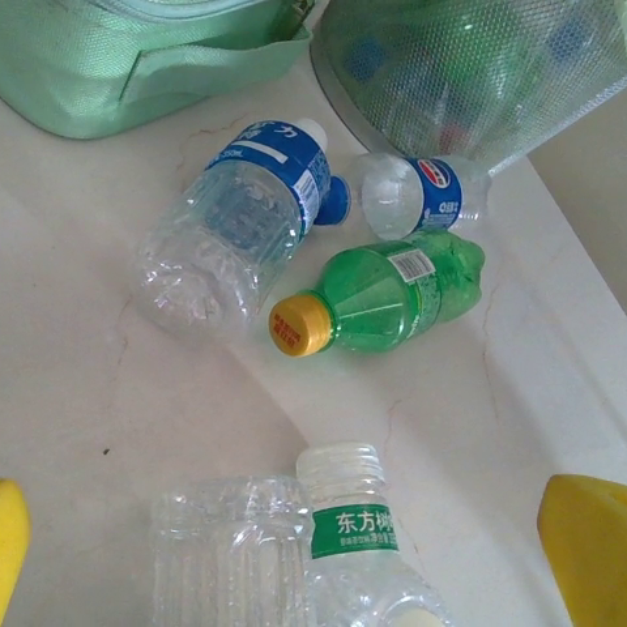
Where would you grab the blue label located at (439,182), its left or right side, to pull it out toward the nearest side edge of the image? right
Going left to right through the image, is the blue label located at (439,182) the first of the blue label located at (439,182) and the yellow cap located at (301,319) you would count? no
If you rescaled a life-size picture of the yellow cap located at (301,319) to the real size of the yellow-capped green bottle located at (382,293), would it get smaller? no
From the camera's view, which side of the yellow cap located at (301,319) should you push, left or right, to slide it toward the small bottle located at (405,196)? left
